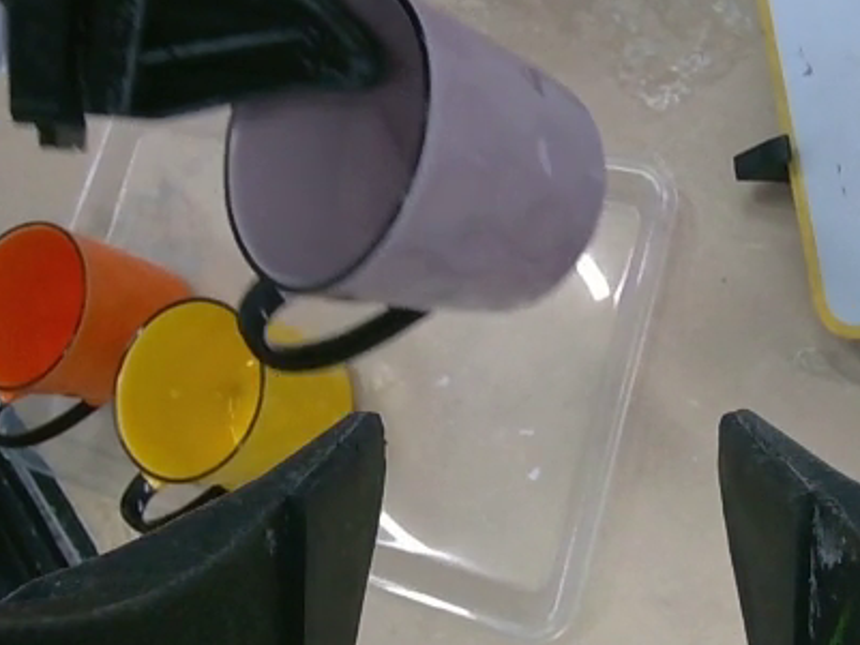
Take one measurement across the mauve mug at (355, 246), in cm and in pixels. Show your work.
Physical size ≈ 12.1 cm
Edge pixels: (264, 362), (509, 53)
Apparent size = √((509 - 264)² + (362 - 53)²) = 394 px
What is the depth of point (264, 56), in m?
0.232
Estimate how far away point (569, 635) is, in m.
0.410
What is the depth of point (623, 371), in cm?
42.9
